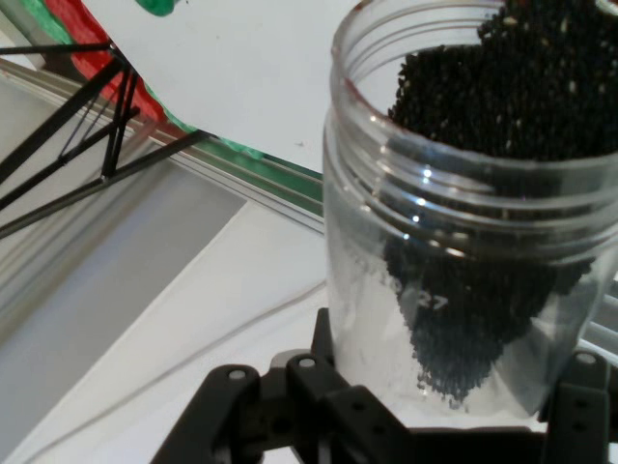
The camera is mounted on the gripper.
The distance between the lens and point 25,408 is 34.0 in.
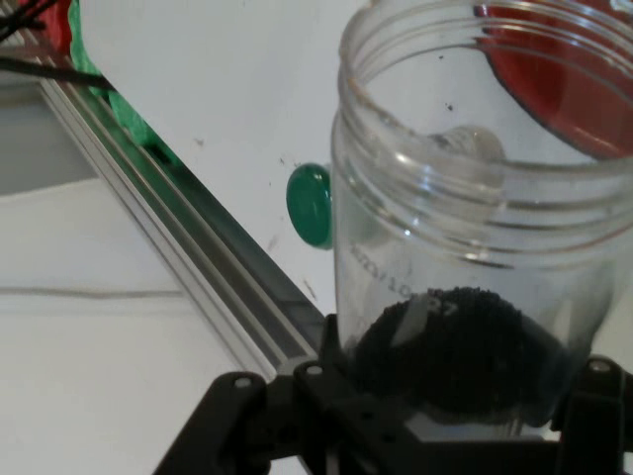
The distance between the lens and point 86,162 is 34.5 in.
